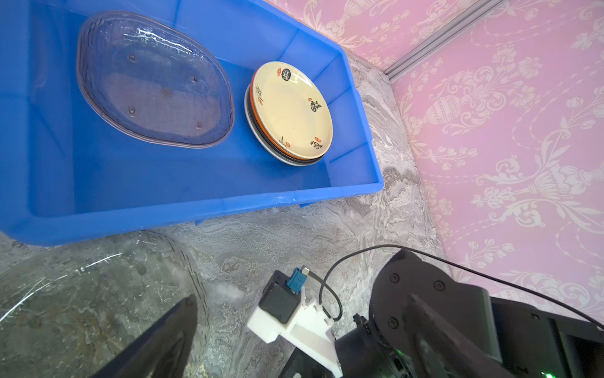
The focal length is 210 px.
(1) Turn this picture through a half turn: is the blue plastic bin at (x=91, y=183) then on the left or right of it?
Solution: right
(2) If the robot kept only the right half of the image, would the part of the blue plastic bin at (x=91, y=183) still be visible?
Solution: no
